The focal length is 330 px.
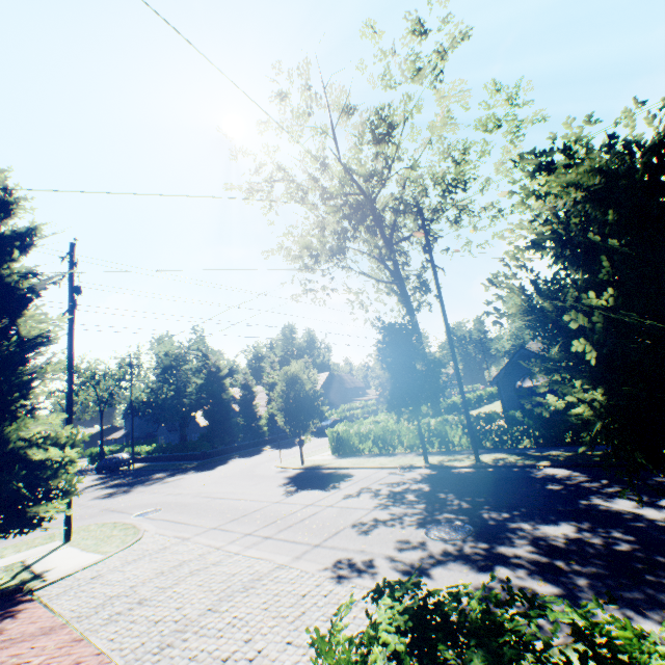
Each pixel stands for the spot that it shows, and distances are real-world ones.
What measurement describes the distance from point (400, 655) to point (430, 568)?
527 centimetres

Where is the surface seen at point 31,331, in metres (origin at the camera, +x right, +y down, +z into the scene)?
(-9.57, -0.02, 10.58)

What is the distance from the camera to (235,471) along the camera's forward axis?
73.5 ft

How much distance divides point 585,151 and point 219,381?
3693cm

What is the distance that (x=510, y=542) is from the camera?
6.99 m

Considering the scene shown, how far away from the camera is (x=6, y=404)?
29.2 feet

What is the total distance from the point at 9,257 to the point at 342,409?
5747 cm

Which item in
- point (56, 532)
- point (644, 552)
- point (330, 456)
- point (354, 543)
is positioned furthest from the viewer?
point (330, 456)

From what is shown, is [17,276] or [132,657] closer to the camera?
[132,657]

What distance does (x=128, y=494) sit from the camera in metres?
20.0

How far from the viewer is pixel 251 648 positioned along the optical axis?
4.97 metres

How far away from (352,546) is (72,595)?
6.59 m

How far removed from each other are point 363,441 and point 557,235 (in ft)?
61.0

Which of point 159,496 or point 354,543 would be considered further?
point 159,496

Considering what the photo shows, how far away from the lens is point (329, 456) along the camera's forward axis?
861 inches

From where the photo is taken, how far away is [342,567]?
7.02 metres

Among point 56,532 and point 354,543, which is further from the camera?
point 56,532

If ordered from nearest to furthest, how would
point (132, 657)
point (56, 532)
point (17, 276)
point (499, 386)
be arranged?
point (132, 657) → point (17, 276) → point (56, 532) → point (499, 386)

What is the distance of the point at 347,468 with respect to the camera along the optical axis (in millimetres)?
17516

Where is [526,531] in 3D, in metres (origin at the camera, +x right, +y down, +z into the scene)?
(4.31, 4.43, 7.39)

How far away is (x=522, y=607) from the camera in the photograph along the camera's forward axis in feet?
16.4

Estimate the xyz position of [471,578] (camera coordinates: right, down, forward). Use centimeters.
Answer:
(248, 439, 595)

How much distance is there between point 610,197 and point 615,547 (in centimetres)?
651
